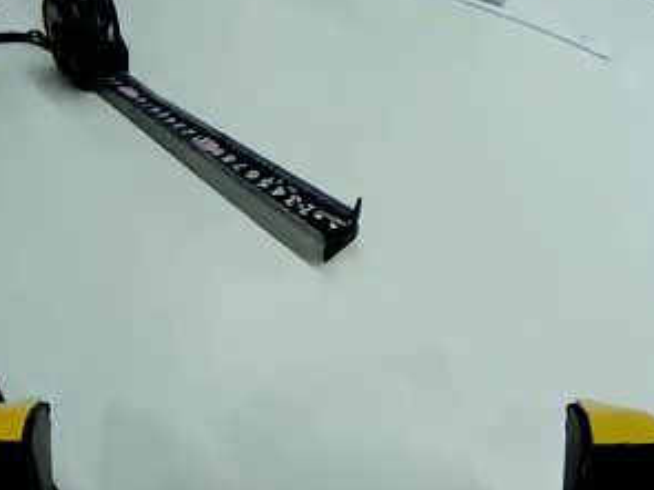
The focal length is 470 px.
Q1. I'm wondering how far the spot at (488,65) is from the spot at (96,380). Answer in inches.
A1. Around 15.4 inches.

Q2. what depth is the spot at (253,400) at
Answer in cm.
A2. It's about 17.4 centimeters away.

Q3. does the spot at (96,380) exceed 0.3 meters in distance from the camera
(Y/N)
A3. N

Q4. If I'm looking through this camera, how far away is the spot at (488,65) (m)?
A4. That's 0.389 meters.

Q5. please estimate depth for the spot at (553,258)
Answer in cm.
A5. Roughly 23.3 centimeters.

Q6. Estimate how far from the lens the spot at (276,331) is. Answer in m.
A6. Looks like 0.196 meters.

